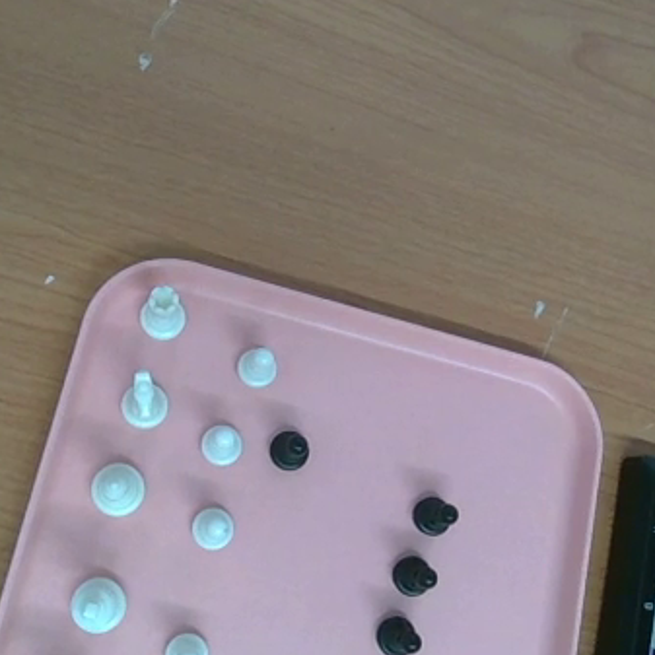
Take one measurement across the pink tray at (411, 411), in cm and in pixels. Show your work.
Real size: about 22.1 cm
Edge pixels: (16, 553), (576, 630)
Size in the image = sqrt((576 - 16)^2 + (630 - 553)^2) = 565 px
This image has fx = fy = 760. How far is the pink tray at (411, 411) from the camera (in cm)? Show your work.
Distance = focal length * real size / size in the image = 760 * 22.1 / 565 = 29.7 cm
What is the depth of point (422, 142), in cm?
34.8
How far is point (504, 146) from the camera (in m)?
0.356
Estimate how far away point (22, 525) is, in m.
0.274
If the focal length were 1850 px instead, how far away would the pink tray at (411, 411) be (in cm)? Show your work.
Distance = focal length * real size / size in the image = 1850 * 22.1 / 565 = 72.4 cm
